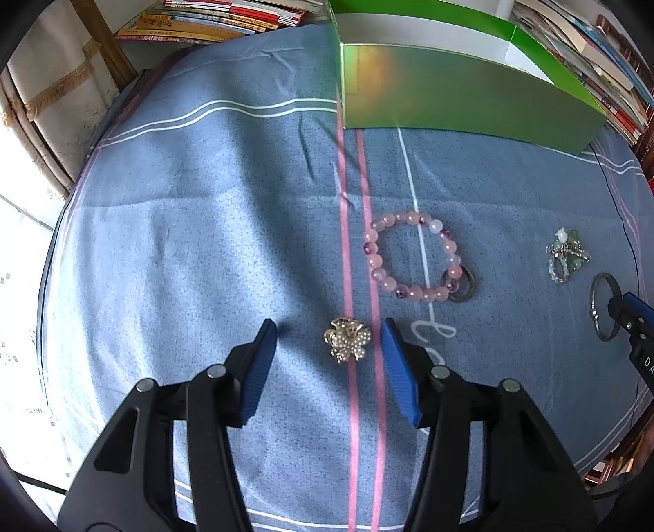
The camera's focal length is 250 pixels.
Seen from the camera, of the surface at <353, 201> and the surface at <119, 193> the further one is the surface at <119, 193>.
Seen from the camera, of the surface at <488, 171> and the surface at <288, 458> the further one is the surface at <488, 171>.
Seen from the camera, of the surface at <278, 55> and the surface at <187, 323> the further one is the surface at <278, 55>.
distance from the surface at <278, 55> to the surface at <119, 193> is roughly 22.9 centimeters
